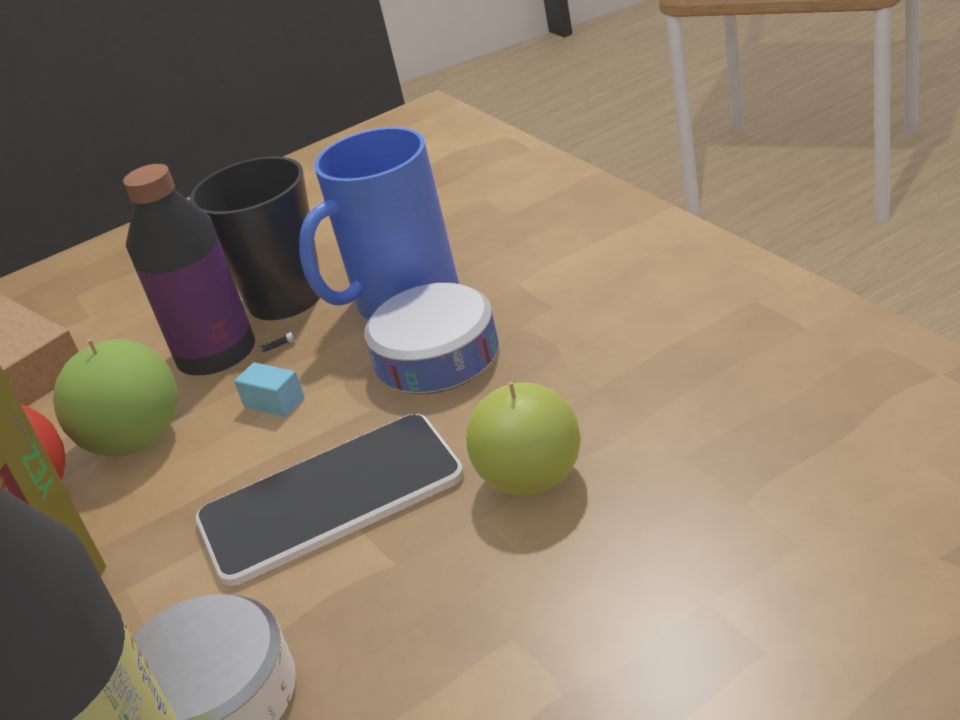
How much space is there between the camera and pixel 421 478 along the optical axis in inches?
27.06

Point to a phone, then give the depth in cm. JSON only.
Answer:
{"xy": [326, 498], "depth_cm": 68.9}

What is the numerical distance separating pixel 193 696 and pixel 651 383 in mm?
330

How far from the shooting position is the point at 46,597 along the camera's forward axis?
0.385 m

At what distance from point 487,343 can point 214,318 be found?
0.635 feet

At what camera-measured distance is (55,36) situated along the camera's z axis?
1076 mm

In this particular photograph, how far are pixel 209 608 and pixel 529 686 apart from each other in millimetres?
165

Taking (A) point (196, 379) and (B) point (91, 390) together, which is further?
(A) point (196, 379)

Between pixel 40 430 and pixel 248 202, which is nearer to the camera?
pixel 40 430

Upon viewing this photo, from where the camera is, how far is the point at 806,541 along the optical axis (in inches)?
23.70

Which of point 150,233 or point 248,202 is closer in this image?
point 150,233

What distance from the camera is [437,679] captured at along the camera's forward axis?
57.6 centimetres

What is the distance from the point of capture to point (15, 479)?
2.018 feet

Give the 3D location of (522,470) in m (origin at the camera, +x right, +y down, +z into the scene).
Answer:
(0.023, 0.059, 0.637)

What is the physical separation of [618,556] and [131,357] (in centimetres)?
33.4

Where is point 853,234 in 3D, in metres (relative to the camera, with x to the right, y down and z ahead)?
(0.725, -0.244, 2.313)

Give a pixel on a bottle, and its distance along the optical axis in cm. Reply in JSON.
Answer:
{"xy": [185, 275], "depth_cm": 79.1}

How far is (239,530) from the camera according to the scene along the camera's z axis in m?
0.681

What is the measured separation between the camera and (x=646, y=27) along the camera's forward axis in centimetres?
337.9
